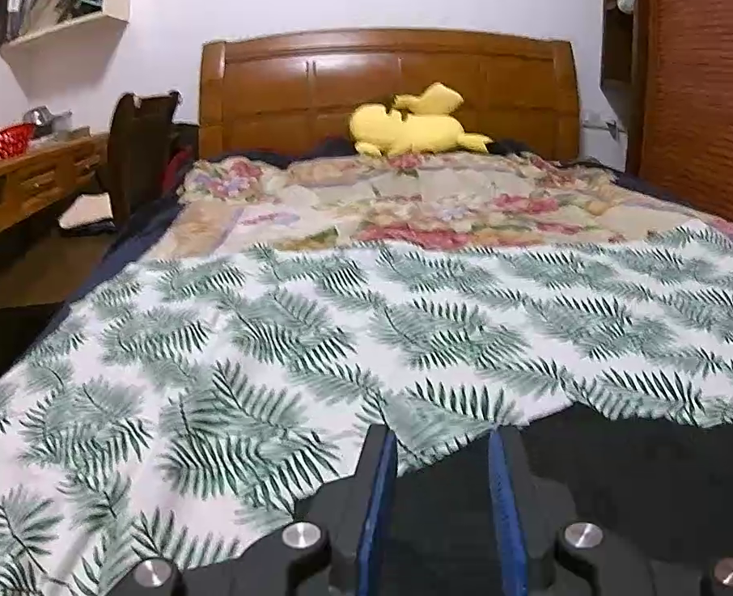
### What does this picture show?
A gripper with two blue-lined fingers points toward a bed with patterned covers, a wooden headboard and a yellow plush toy, with a desk and chair to the left.

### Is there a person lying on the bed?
No, nobody is lying on the bed.

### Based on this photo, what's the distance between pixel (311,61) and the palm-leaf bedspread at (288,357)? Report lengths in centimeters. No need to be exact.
about 147 centimeters

